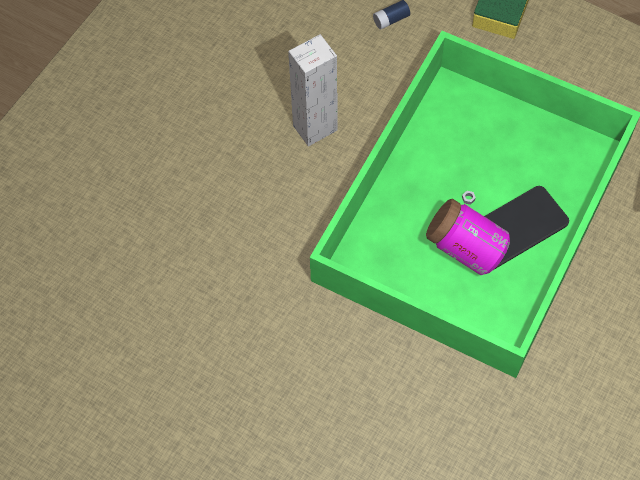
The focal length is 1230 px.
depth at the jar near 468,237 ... 1.59 m
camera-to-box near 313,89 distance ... 1.63 m
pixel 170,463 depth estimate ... 1.55 m
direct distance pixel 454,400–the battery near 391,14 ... 0.59 m
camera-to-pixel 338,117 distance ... 1.77 m
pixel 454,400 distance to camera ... 1.58 m
